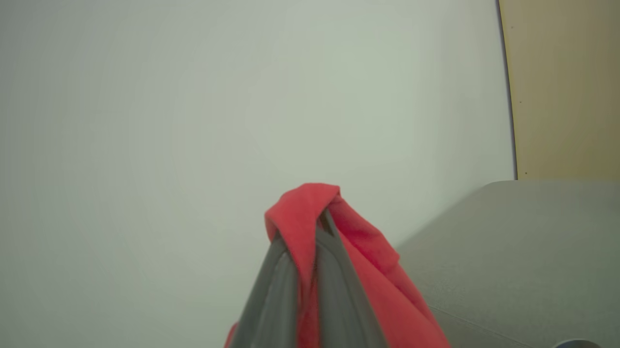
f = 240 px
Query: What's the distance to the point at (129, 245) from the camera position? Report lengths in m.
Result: Depth: 0.412 m.
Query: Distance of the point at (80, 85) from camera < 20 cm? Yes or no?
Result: No.
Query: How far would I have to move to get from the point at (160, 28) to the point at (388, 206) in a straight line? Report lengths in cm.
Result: roughly 75.3 cm
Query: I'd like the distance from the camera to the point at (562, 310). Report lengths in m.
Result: It's 0.389 m away.
